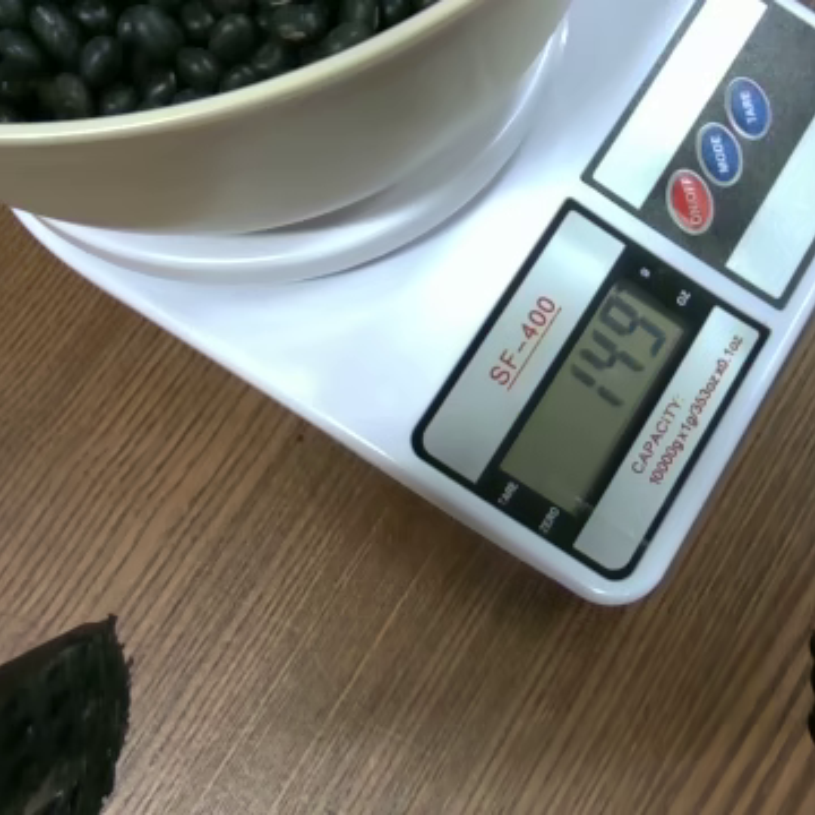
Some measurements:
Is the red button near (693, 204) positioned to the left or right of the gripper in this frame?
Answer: right
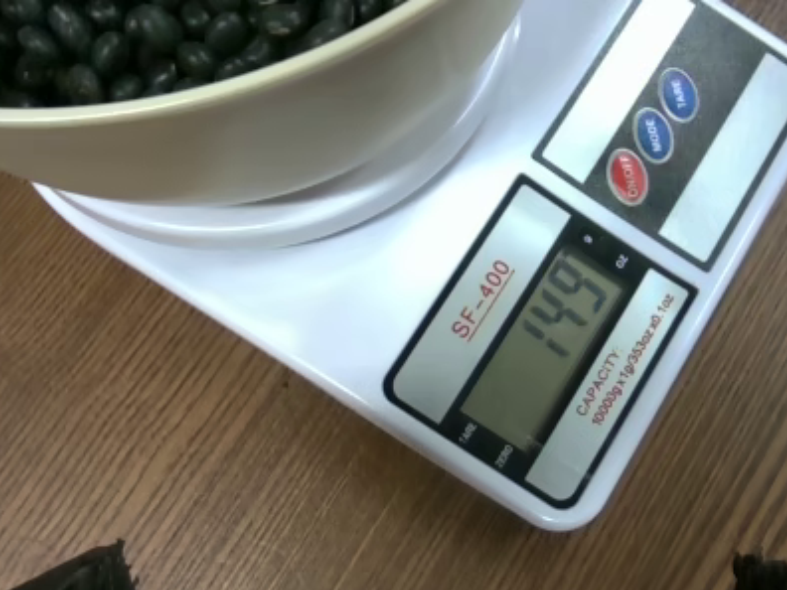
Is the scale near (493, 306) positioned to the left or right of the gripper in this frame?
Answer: right
